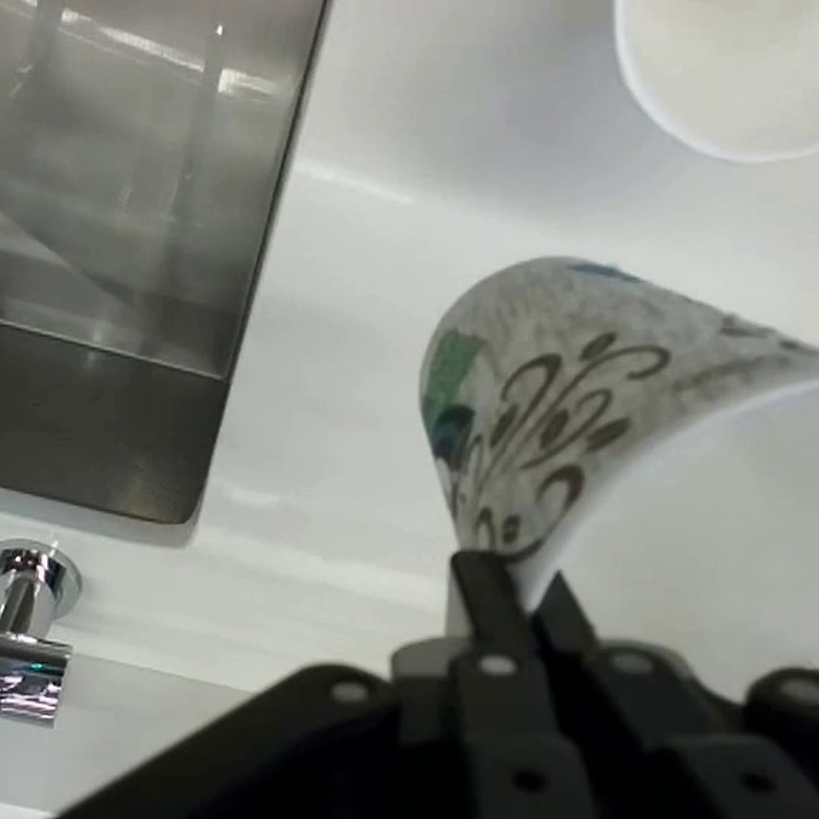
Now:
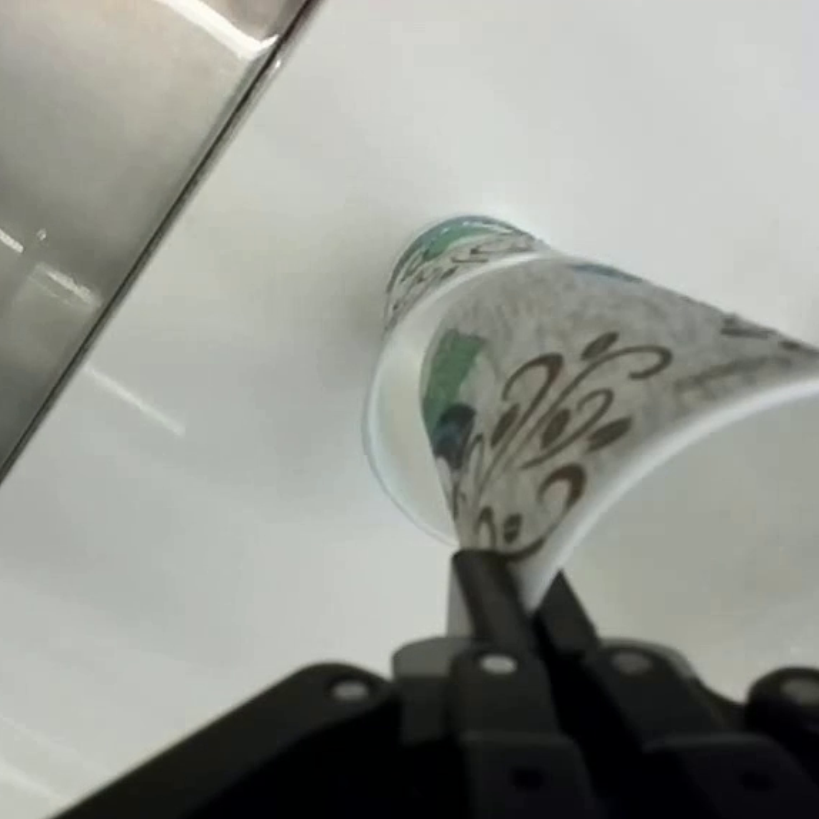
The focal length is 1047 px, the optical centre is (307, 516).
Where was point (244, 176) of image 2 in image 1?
out of view
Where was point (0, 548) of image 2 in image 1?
[279, 336]
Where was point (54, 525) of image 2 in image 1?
[322, 299]
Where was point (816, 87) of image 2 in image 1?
out of view
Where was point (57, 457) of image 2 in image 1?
[306, 230]
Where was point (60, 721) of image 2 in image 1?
[378, 484]
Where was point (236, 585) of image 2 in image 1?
hidden
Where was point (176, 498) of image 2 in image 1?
[430, 236]
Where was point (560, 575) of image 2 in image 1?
on the gripper
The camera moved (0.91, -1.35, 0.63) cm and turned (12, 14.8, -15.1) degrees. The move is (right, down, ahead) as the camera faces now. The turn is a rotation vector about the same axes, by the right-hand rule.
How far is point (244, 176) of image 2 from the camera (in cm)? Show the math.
In image 1: out of view, so can't triangulate
Depth ~ 36.8 cm
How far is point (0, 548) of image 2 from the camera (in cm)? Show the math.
In image 1: (279, 336)
Lens distortion: small
With the camera's turn undone = (279, 336) rotated by (-12, -14.8, 15.1) degrees = (26, 516)
Shift in y = 516 - 548 = -32 px
Pixels from centre = 516 - 516 = 0 px
Depth = (focal length * move down - pixels from centre * move ahead) / shift = (1047 * (-1.35) - 0 * 0.63) / (-32) = (-1413.45 - 0) / (-32) = -1413.45 / (-32) = 44.2 cm
